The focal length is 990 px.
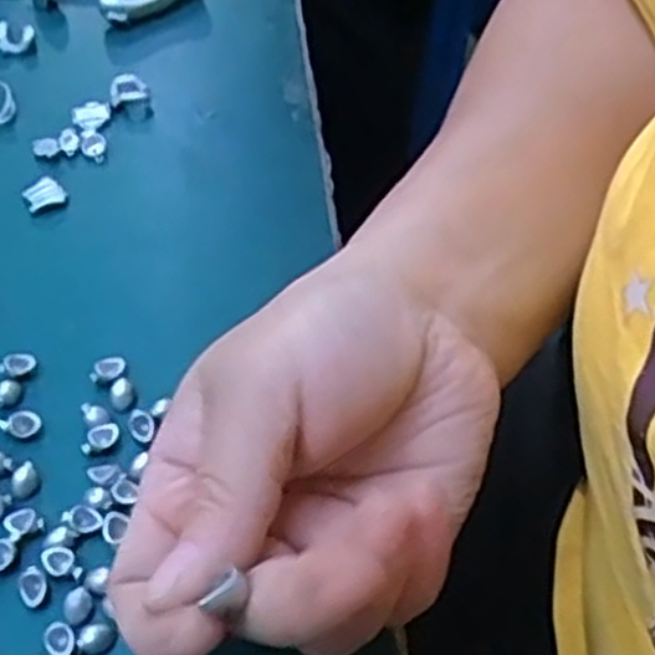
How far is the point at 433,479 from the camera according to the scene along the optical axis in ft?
0.793

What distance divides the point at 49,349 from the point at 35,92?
0.420 ft

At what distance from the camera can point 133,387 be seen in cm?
29.9

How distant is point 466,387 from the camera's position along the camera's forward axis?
0.248 metres

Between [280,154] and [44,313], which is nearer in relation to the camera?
[44,313]

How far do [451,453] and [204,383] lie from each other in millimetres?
63

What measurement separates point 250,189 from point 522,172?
4.47 inches

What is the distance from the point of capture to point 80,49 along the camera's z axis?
0.406m

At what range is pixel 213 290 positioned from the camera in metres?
0.331

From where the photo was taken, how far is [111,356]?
305mm

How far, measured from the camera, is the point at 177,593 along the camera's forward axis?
0.206 m

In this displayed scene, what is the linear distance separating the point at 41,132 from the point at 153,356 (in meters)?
0.115

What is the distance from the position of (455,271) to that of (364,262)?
26 mm

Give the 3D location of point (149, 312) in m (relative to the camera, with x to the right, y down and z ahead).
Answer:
(-0.059, -0.004, 0.323)

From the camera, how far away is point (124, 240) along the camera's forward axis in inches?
13.57

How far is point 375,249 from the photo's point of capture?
25.9 cm

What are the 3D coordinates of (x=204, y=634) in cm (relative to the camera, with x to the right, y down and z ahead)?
(-2.6, 6.4, 20.1)

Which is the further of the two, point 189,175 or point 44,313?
point 189,175

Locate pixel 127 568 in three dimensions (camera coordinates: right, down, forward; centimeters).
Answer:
(-4.8, 5.8, 22.9)

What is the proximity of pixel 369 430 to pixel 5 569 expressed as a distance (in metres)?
0.110
